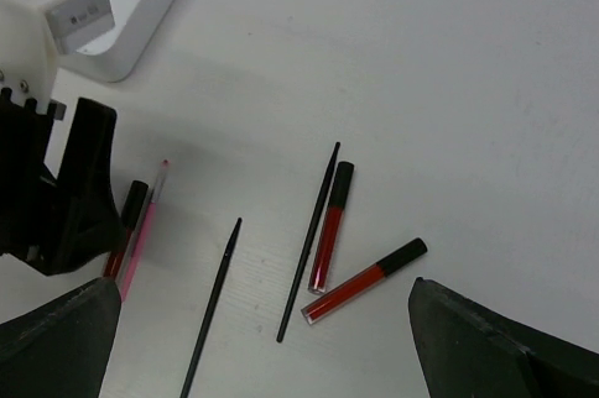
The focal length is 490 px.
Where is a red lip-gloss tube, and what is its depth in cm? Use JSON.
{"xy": [415, 250], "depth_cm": 35.3}
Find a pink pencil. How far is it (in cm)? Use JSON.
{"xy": [136, 246], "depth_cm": 37.7}
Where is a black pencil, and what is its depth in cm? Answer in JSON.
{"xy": [233, 240], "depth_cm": 37.3}
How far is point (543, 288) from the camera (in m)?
0.348
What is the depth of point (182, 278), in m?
0.369
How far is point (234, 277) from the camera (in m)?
0.366
